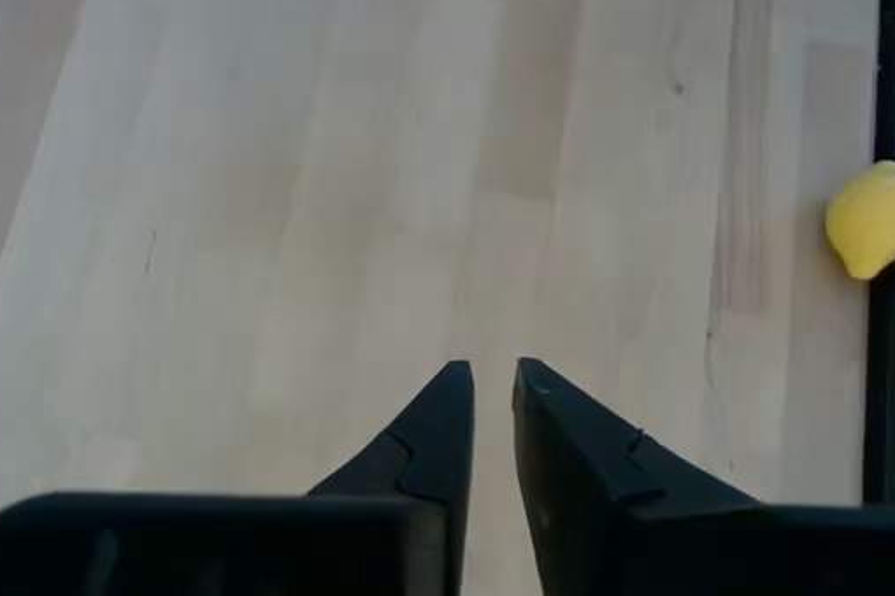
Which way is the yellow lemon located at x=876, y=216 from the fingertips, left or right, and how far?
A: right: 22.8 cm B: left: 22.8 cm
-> A
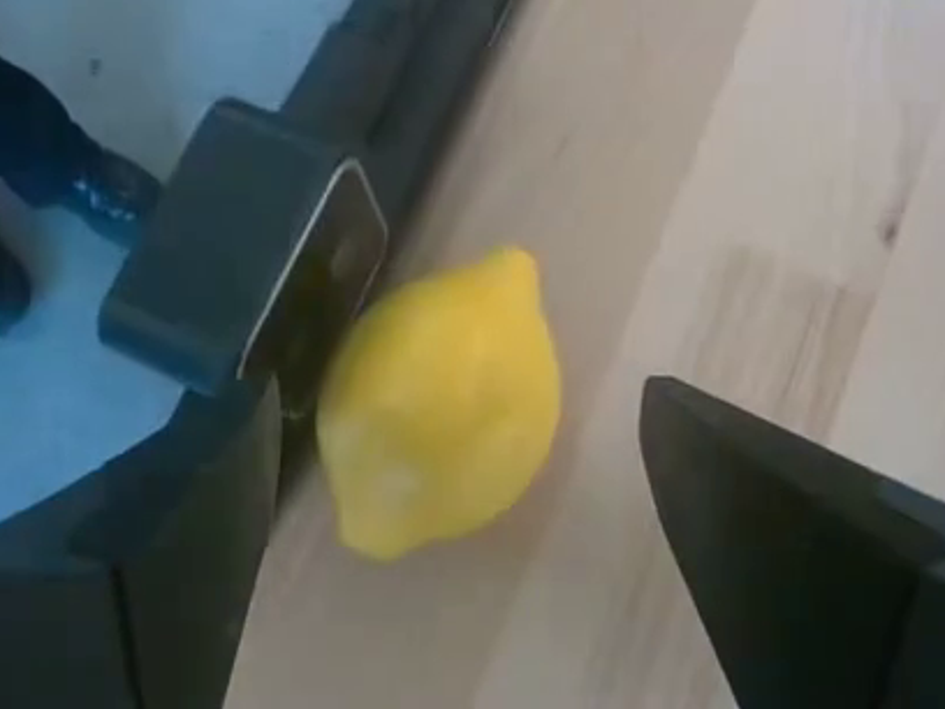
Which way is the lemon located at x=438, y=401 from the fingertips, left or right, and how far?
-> Left: 0.4 cm
